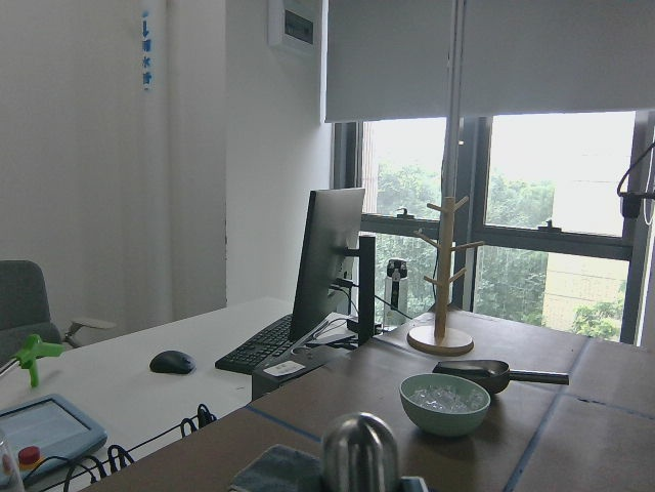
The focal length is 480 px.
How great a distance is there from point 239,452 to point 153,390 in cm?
40.6

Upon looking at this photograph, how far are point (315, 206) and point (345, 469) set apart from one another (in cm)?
80.6

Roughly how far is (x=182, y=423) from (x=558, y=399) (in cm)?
60.3

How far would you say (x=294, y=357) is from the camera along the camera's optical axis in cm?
91.0

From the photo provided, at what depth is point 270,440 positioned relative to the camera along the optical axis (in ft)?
2.062

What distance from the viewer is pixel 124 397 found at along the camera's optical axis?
0.907 metres

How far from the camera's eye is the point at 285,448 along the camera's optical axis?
59.7 cm

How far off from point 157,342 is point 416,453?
0.757 metres

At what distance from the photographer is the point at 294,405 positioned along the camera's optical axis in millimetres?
721

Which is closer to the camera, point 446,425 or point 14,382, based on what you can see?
point 446,425

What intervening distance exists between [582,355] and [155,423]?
0.811 meters

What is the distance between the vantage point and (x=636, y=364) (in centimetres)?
89.3

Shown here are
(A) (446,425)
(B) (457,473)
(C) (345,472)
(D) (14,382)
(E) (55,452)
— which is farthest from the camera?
(D) (14,382)

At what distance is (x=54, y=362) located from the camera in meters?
1.042

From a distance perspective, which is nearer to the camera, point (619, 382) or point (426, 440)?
point (426, 440)

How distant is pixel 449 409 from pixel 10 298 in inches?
52.33

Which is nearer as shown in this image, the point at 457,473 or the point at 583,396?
the point at 457,473

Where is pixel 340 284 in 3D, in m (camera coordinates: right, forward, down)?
(0.030, 1.149, 0.086)

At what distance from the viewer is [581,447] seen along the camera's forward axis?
0.630 metres

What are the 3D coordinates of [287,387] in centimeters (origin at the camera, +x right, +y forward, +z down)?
(-6.7, 77.8, 22.7)

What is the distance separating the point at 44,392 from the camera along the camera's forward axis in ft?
2.998

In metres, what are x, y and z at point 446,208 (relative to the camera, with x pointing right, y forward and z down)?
(0.239, 0.959, -0.081)

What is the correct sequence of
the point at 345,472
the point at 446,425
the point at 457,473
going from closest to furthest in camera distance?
the point at 345,472 < the point at 457,473 < the point at 446,425
